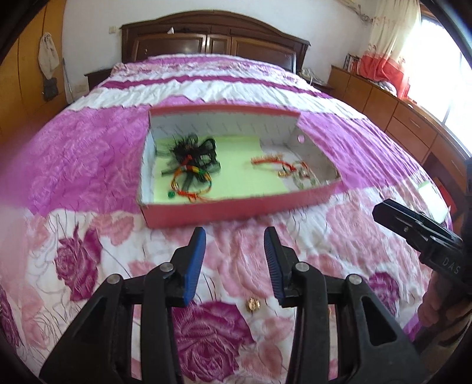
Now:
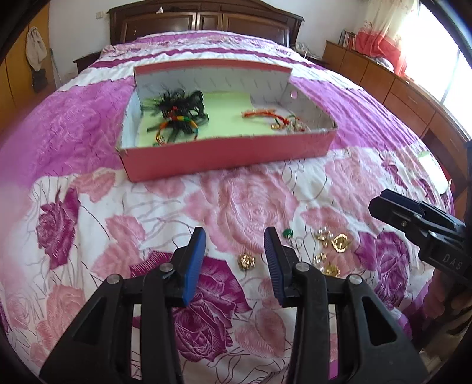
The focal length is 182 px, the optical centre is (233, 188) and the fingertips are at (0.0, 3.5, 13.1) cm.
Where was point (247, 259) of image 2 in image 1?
[254, 302]
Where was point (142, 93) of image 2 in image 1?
[156, 134]
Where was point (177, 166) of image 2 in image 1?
[193, 218]
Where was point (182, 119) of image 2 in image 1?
[197, 171]
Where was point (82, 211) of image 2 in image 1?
[104, 253]
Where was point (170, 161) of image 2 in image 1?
[187, 215]
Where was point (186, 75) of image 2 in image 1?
[199, 119]
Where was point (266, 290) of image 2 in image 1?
[268, 327]
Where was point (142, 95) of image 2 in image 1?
[156, 137]
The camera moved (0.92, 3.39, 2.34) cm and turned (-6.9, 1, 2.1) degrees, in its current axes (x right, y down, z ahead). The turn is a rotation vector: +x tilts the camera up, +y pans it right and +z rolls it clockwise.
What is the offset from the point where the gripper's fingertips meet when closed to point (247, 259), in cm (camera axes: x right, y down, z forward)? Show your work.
Match in image 1: (254, 302)
Lens distortion: too large to triangulate
Depth by eye: about 13.8 cm
Right of the camera: about 1.2 cm
Down from the camera: about 5.7 cm
Offset = (right, down, depth) - fingertips = (1.2, 5.7, 13.8) - (0.0, 3.5, 13.1) = (1.2, 2.2, 0.7) cm
Between the fingers? no
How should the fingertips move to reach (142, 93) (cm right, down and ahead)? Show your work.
Match in image 1: (156, 134)
Lens distortion: too large to triangulate
Depth by eye: about 23.4 cm
Right of the camera: about -14.5 cm
Down from the camera: about -15.2 cm
Offset = (right, down, depth) - fingertips = (-14.5, -15.2, 23.4) - (0.0, 3.5, 13.1) = (-14.5, -18.7, 10.3) cm
Between the fingers? no
